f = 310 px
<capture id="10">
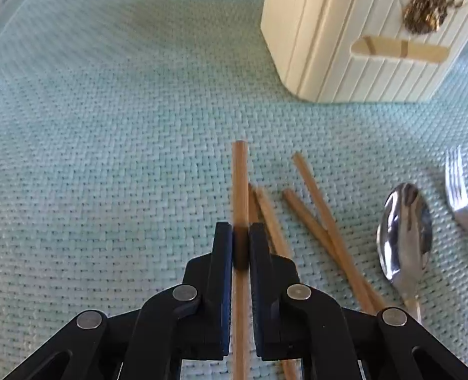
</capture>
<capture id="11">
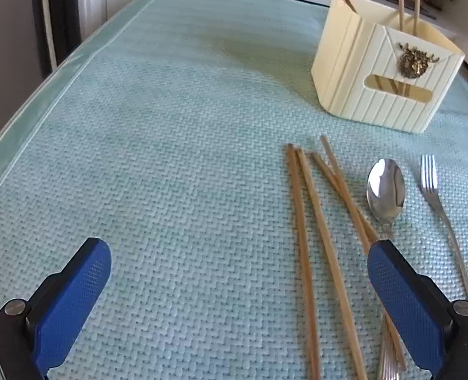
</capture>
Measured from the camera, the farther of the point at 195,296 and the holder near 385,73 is the holder near 385,73.
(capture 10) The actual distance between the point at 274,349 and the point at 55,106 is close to 230 millimeters.
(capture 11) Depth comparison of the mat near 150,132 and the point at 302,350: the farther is the mat near 150,132.
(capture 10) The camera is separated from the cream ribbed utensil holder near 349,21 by 160 millimeters.
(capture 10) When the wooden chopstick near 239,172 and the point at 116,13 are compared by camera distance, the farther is the point at 116,13.
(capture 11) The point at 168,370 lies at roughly 157 millimeters from the camera.
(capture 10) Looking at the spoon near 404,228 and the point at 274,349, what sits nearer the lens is the point at 274,349.
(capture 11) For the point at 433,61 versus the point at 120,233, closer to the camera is the point at 120,233.
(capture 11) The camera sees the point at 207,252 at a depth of 215 millimeters.
